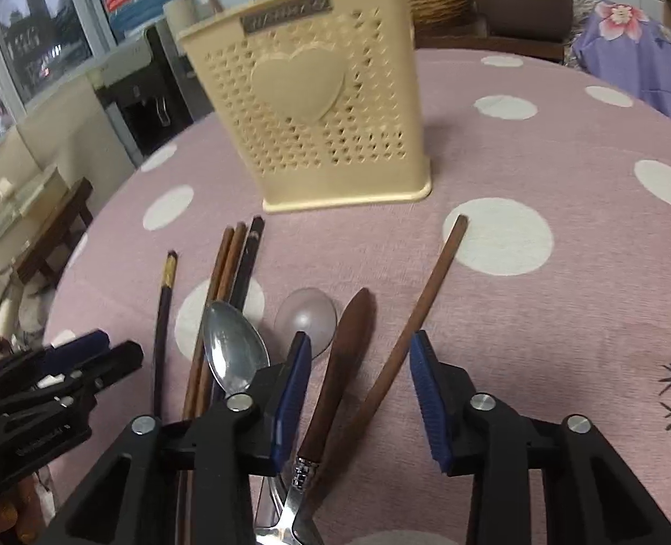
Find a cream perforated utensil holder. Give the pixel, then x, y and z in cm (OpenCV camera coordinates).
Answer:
(316, 113), at (-1.2, -9.6, 18.3)

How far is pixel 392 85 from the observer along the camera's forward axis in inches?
6.34

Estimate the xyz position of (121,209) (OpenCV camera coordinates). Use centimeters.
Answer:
(-29.0, -8.0, 37.1)

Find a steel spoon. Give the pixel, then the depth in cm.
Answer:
(233,344), 15.4 cm

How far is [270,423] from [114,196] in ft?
1.606

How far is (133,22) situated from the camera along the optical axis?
0.619 meters

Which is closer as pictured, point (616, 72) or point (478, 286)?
point (478, 286)

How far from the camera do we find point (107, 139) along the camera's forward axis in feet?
2.806

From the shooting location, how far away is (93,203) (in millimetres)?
863

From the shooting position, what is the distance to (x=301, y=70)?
0.161 meters

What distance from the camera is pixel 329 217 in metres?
0.236

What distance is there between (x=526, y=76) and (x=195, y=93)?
853mm

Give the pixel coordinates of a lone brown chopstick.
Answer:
(413, 322)

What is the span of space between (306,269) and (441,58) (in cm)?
46.3

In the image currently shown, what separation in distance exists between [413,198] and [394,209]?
1.6cm

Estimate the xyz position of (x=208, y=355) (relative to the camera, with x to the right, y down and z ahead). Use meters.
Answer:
(-0.064, 0.041, 0.153)

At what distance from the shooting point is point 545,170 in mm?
210

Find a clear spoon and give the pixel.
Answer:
(306, 320)

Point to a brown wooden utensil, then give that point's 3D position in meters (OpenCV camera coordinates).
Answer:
(343,366), at (0.003, 0.044, 0.150)

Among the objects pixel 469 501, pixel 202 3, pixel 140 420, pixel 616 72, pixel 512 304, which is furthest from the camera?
pixel 202 3

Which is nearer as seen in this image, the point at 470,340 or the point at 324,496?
the point at 324,496

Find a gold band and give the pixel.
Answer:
(169, 270)

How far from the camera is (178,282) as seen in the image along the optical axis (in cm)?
23.6
